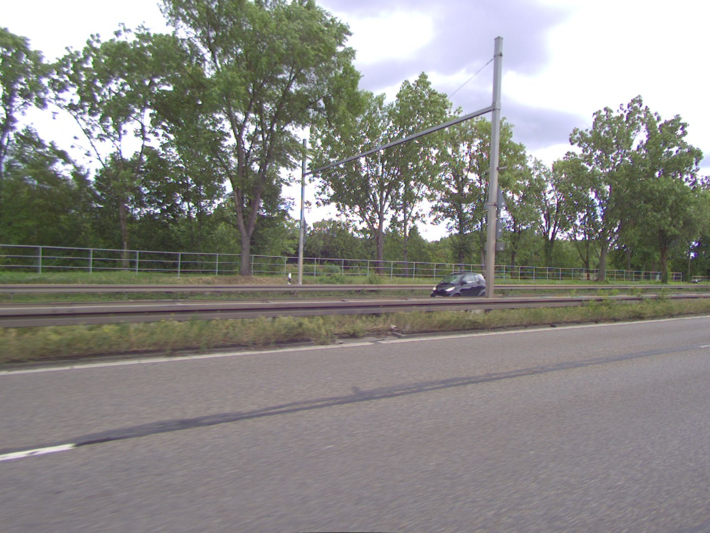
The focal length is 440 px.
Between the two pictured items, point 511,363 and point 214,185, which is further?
point 214,185

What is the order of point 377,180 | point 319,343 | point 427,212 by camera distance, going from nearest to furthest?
point 319,343 → point 377,180 → point 427,212

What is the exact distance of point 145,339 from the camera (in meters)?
7.57

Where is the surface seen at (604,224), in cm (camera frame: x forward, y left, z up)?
(3938, -2230, 358)

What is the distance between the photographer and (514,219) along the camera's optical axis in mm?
43809

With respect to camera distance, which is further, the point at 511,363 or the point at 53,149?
the point at 53,149

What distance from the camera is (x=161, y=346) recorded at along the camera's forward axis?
7486mm

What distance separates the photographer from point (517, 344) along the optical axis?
29.4 ft

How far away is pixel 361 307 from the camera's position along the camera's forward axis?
1055cm

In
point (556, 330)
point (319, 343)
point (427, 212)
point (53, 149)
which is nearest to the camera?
point (319, 343)

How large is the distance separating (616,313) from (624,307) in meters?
0.59

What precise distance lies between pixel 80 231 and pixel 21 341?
2332cm

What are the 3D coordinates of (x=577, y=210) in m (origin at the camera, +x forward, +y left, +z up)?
(41.30, -20.84, 5.00)

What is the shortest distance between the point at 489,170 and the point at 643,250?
56.7 meters

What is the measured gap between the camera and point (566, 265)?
56312 millimetres

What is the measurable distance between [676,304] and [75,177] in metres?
33.8

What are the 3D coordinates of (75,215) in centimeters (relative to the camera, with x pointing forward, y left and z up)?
(2855, 1845, 323)

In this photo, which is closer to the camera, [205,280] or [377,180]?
[205,280]

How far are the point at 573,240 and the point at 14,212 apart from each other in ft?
180

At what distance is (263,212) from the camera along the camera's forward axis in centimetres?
2973

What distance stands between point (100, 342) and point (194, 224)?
2227 cm

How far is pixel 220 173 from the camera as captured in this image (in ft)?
77.1

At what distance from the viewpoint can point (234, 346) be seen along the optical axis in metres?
8.07
